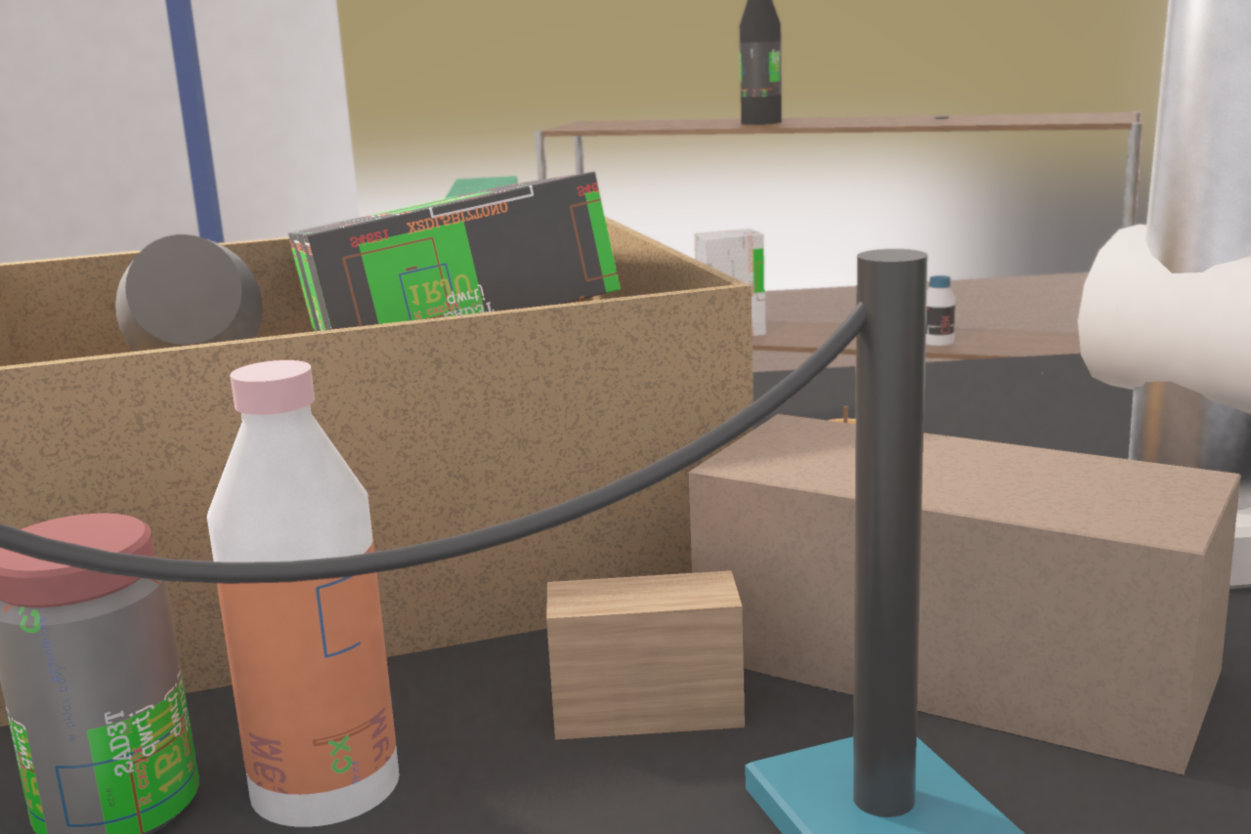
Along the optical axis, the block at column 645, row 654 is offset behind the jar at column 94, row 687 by 0.08 metres.
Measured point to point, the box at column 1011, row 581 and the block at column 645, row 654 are 0.16 metres apart.
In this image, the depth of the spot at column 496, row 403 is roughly 0.64 metres.
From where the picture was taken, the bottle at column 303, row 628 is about 0.50 metres away.
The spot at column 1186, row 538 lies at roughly 0.52 metres from the camera.
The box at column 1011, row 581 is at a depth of 0.55 metres.
